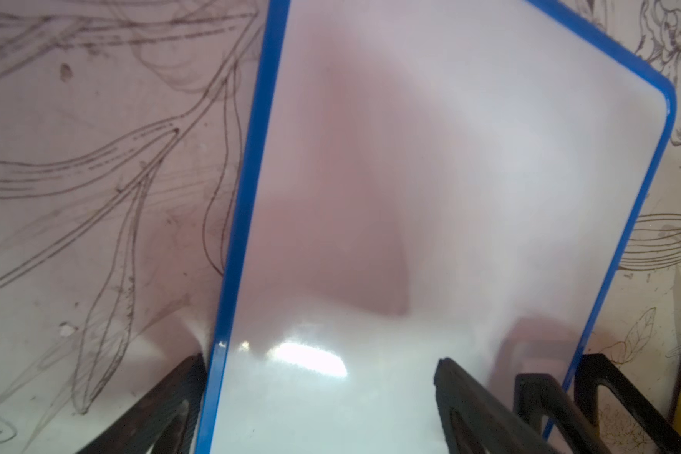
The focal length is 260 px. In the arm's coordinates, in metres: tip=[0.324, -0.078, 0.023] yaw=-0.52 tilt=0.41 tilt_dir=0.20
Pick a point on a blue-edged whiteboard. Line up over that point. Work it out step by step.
Blue-edged whiteboard: at (459, 131)
Where the gripper would land: (311, 349)
Gap right in the image ≈ 0.063 m
Gap up in the image ≈ 0.082 m
Image right, in the arm's axes = (cos(yaw), sin(yaw)) = (cos(-0.52), sin(-0.52)) = (0.868, -0.497)
Image up, in the arm's axes = (-sin(yaw), cos(yaw)) = (0.497, 0.868)
Move = gap right × image right + gap up × image up = 0.063 × (0.868, -0.497) + 0.082 × (0.497, 0.868) = (0.095, 0.040) m
Target = tip + move = (0.324, -0.078) + (0.095, 0.040) = (0.419, -0.038) m
Distance to move = √(0.095² + 0.040²) = 0.103 m
Lined up to begin with (within 0.02 m)? 0.103 ≥ 0.02, so no
